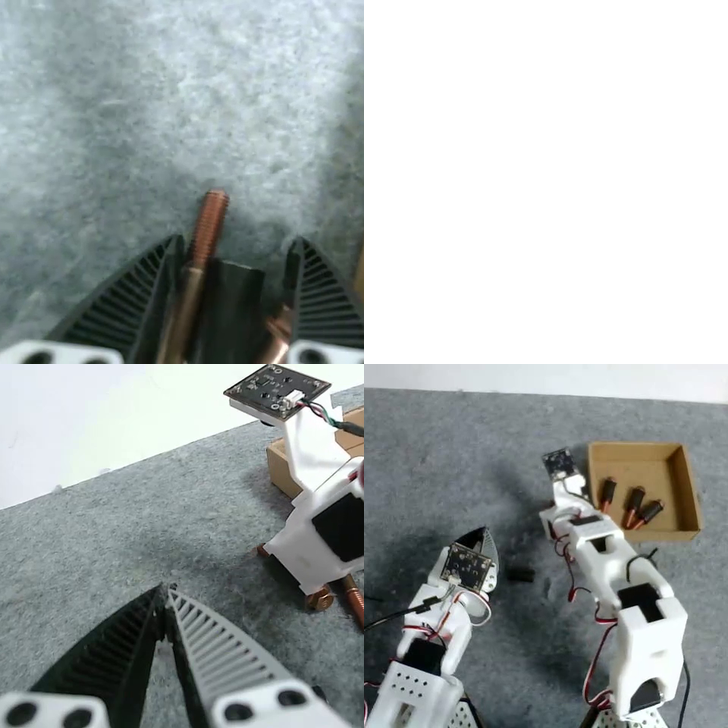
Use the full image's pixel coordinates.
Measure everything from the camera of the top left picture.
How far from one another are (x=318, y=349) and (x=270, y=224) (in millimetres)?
58

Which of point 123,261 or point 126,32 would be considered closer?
point 123,261

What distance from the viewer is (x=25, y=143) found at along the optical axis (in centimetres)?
13.4

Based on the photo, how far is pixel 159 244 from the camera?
0.370 feet

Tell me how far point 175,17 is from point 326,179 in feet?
0.303

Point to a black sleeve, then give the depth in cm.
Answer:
(227,304), 10.0 cm

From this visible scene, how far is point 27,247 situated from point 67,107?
5.4 cm

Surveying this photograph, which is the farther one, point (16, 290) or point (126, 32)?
point (126, 32)

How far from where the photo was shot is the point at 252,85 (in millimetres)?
138

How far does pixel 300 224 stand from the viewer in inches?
4.90

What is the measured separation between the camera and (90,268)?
0.403ft

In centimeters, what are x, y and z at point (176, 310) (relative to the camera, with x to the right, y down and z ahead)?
(-0.2, 4.1, 10.9)

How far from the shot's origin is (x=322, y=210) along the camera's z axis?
0.412ft

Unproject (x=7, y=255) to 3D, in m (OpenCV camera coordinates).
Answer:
(-0.060, 0.025, 0.124)

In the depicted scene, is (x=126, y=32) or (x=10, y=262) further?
(x=126, y=32)

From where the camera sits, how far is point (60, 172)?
0.431 ft

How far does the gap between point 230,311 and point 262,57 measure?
101 millimetres

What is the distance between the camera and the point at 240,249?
123 mm

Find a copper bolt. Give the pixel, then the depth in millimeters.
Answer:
(206, 228), 117 millimeters
